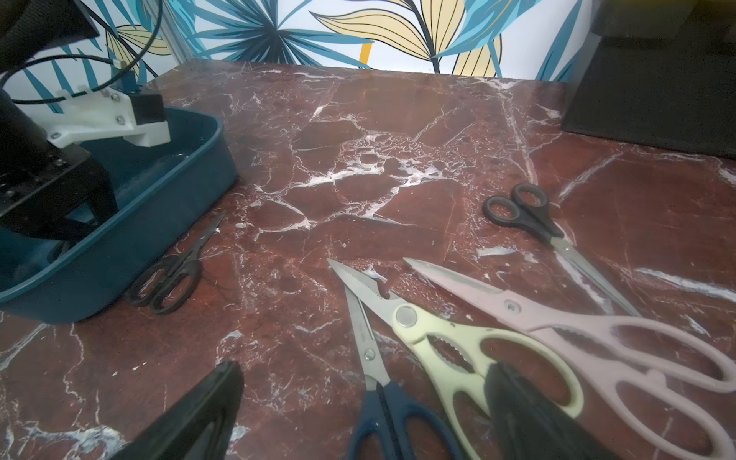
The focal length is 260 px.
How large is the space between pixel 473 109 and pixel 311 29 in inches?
14.82

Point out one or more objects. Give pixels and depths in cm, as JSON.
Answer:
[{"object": "box wall", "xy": [159, 214], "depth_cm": 24.6}]

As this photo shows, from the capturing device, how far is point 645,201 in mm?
252

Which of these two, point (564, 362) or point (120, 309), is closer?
point (564, 362)

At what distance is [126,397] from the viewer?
0.19 m

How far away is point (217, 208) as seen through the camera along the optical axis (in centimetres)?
30.5

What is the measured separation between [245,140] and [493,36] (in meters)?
0.43

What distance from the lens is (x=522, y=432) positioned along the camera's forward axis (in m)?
0.08

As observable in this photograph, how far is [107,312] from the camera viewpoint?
0.770 feet

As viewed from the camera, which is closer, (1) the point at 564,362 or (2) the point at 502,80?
(1) the point at 564,362

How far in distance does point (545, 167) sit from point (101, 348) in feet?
1.51

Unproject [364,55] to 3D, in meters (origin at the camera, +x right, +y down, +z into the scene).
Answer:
(0.006, -0.324, 0.527)

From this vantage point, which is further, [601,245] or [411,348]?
[601,245]

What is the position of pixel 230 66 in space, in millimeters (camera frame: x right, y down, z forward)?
(-300, -341, 594)

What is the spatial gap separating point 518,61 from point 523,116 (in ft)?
0.51

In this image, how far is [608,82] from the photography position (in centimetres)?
27.3

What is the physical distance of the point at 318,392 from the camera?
0.18 metres

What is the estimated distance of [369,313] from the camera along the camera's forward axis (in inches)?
8.32
